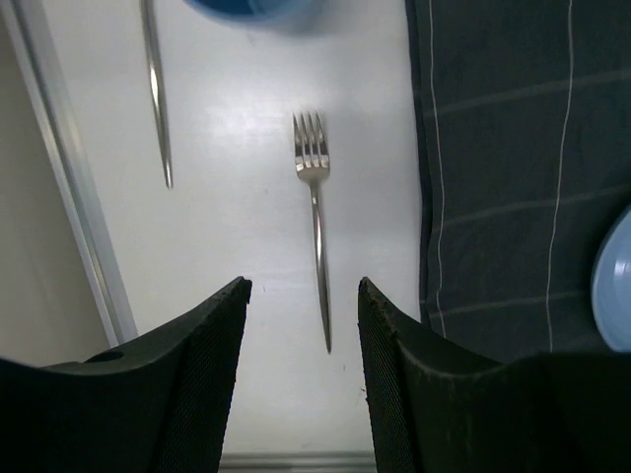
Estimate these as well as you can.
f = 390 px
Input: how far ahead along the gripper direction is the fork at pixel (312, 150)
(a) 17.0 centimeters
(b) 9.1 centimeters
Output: a
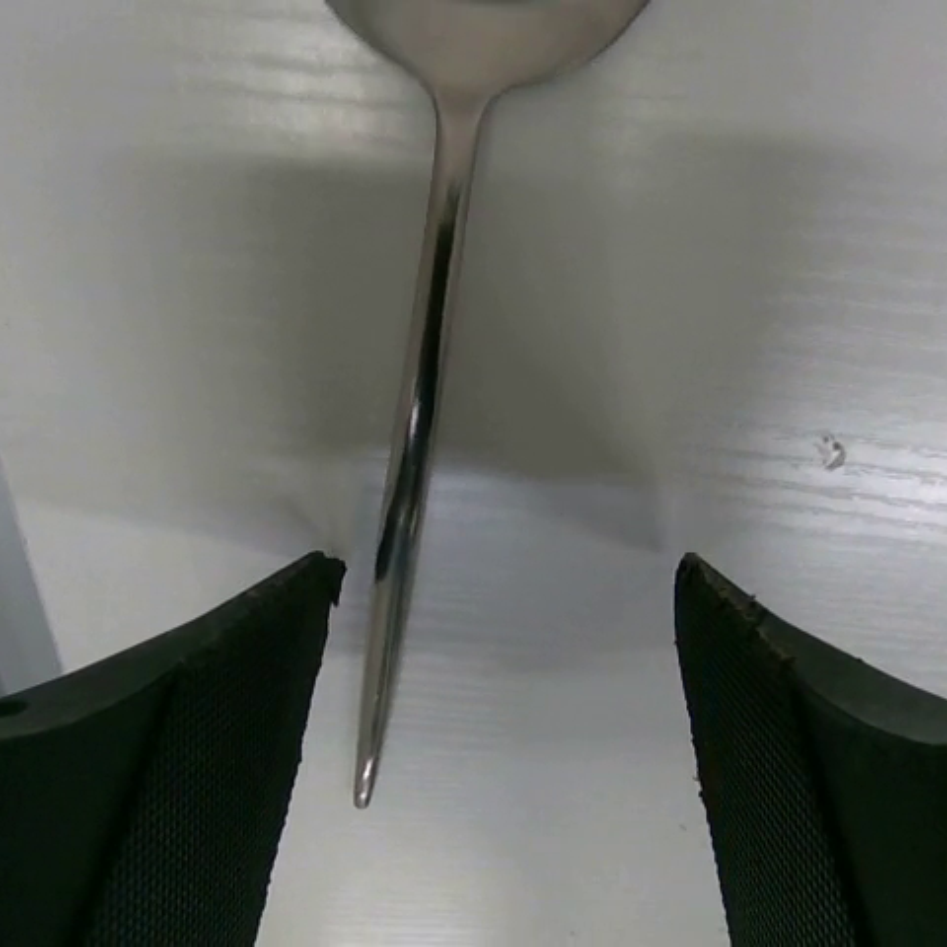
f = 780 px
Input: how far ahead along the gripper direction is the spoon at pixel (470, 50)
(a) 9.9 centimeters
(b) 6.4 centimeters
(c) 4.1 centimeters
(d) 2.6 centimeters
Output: d
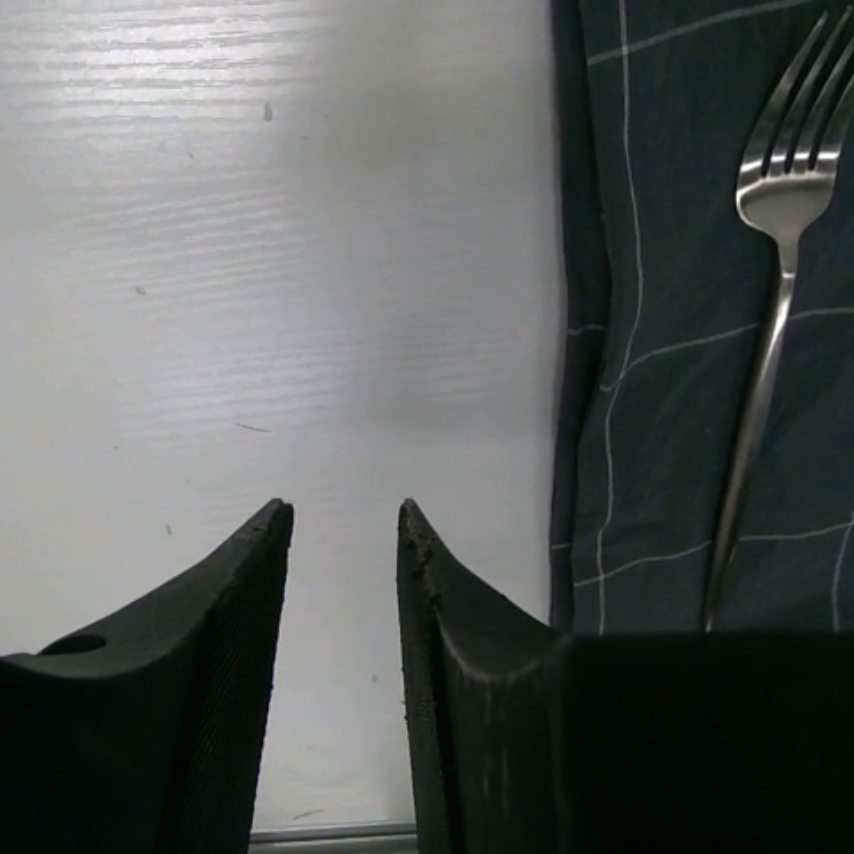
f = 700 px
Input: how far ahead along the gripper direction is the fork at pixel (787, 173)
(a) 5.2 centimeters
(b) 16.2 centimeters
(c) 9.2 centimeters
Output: c
